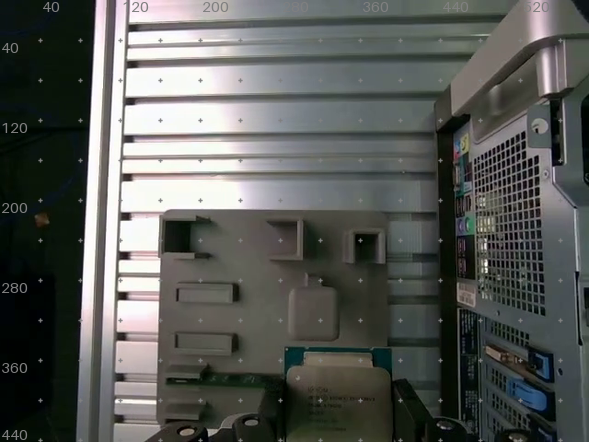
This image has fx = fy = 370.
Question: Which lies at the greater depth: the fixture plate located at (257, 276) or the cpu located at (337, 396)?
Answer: The fixture plate.

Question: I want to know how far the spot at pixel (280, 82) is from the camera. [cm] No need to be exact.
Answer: 36 centimeters.

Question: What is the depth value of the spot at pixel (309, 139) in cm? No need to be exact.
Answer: 36 centimeters.

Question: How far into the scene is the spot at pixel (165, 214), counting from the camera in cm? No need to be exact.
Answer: 32 centimeters.

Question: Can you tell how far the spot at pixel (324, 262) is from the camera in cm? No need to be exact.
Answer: 34 centimeters.

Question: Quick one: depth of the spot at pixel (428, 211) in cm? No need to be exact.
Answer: 35 centimeters.

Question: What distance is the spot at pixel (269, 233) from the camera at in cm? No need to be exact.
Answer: 35 centimeters.

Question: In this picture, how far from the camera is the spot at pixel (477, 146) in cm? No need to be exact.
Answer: 28 centimeters.

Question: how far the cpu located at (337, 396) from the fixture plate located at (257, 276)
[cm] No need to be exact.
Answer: 22 centimeters.

